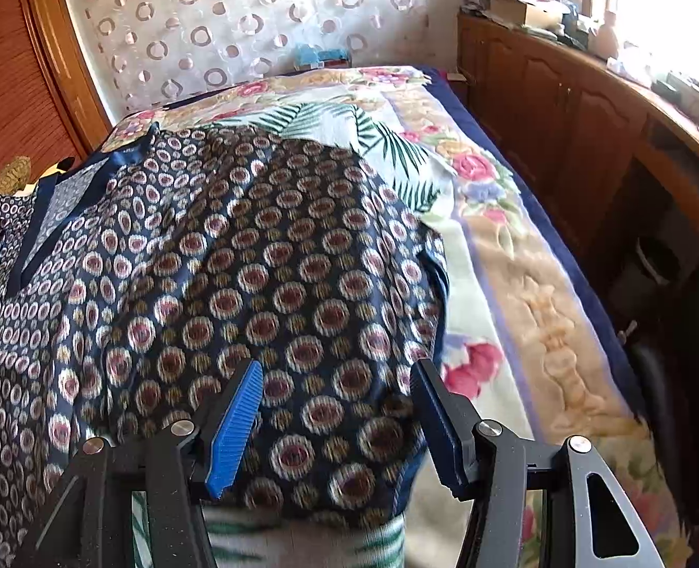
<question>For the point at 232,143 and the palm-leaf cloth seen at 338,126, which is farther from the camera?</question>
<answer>palm-leaf cloth seen at 338,126</answer>
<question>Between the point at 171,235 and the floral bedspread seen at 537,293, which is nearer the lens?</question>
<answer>point at 171,235</answer>
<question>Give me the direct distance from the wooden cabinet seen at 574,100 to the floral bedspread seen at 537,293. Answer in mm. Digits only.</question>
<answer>953</answer>
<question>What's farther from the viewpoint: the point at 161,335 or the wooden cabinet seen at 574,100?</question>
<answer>wooden cabinet seen at 574,100</answer>
